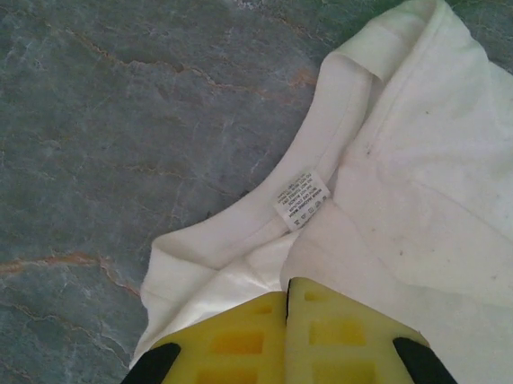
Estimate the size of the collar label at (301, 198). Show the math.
Real size ≈ 2.9 cm
Edge pixels: (281, 216), (322, 181)
Size in the image = sqrt((322 - 281)^2 + (216 - 181)^2) = 54 px
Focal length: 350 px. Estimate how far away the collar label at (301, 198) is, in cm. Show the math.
Depth = focal length * real size / size in the image = 350 * 2.9 / 54 = 18.8 cm
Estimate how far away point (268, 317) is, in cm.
7.3
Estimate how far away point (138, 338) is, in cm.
19.7
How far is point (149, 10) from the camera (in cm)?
19.8
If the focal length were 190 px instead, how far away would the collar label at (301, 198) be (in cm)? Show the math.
Depth = focal length * real size / size in the image = 190 * 2.9 / 54 = 10.2 cm
